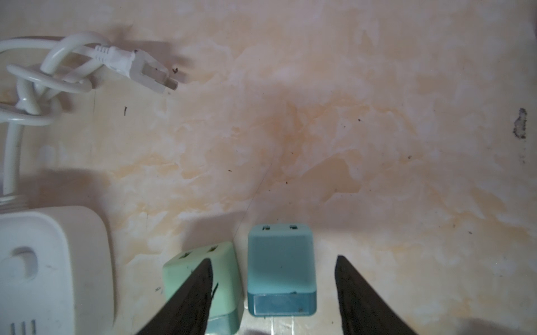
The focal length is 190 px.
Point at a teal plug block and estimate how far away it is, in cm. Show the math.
Pixel: (282, 284)
Opposite edges: (247, 270), (314, 269)
Apparent size = sqrt((314 - 247)**2 + (270 - 269)**2) = 67 px
Actual size ~ 4.0 cm
Depth = focal length * actual size / apparent size = 190 * 4.0 / 67 = 11.3 cm
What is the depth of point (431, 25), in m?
0.15
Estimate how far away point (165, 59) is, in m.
0.15
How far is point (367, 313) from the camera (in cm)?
6.6
